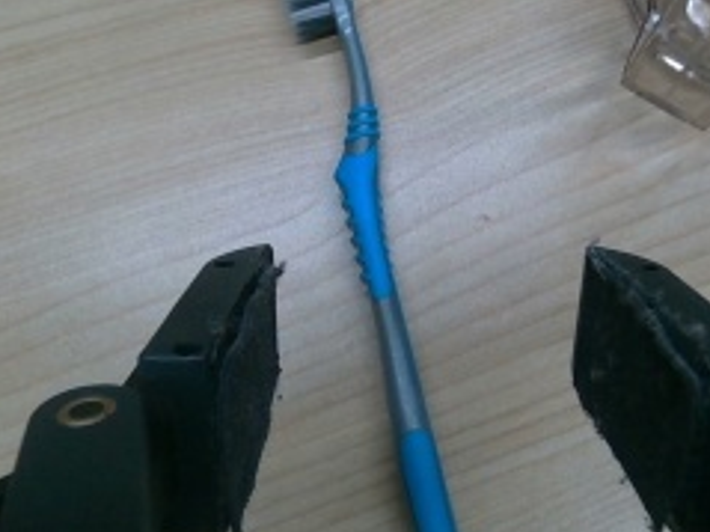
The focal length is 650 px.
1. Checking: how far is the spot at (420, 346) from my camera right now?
6.1 inches.
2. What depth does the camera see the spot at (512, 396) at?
Depth: 6.0 inches.
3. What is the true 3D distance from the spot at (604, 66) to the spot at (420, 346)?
Approximately 3.6 inches.
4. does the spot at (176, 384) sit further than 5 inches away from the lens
No.
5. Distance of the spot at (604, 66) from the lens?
Somewhere near 6.8 inches.
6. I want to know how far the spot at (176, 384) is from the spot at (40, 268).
Somewhere around 4.6 inches.
